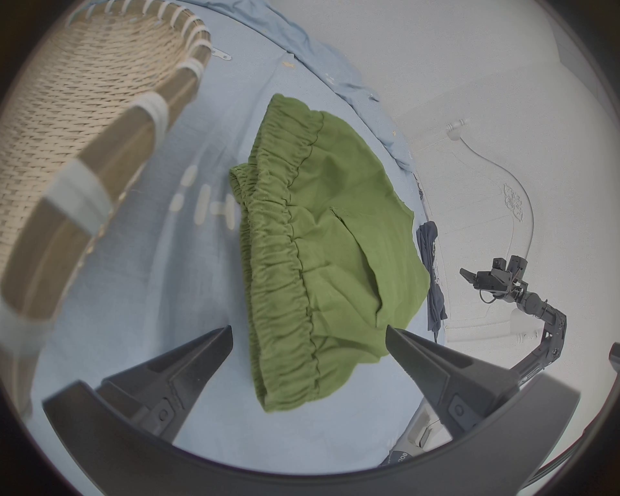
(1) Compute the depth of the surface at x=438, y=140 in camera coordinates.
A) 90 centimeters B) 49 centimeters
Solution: A)
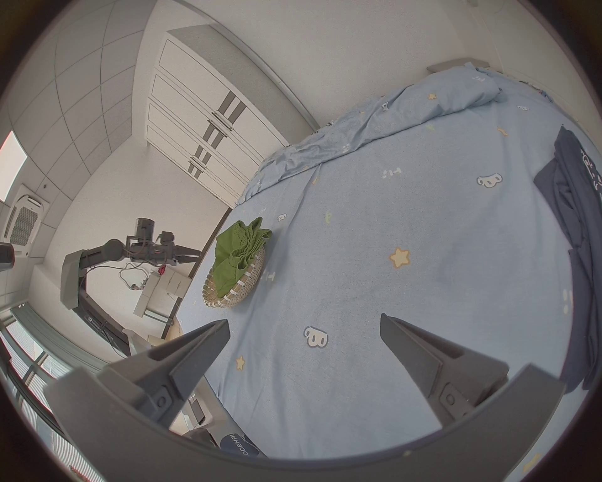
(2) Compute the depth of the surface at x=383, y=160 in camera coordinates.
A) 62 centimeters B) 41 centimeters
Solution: B)
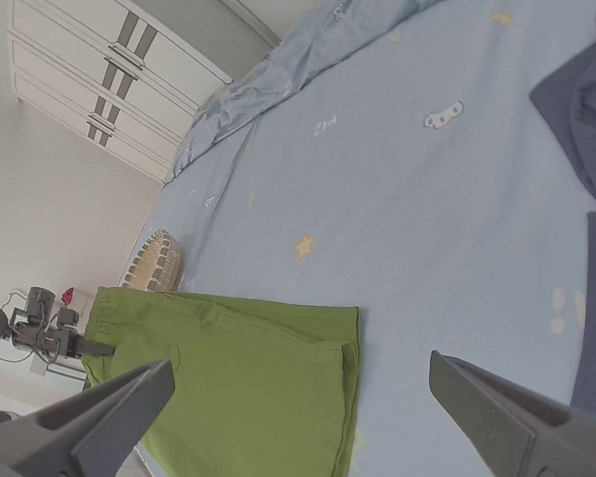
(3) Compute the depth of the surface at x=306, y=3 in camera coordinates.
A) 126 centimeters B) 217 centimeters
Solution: A)
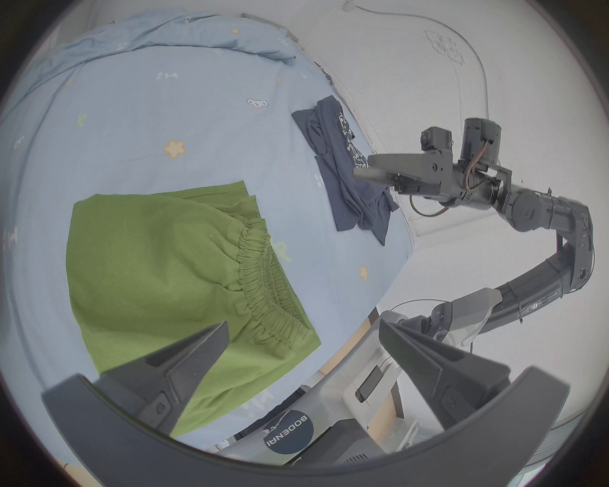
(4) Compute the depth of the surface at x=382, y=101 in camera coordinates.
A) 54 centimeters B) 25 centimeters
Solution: A)
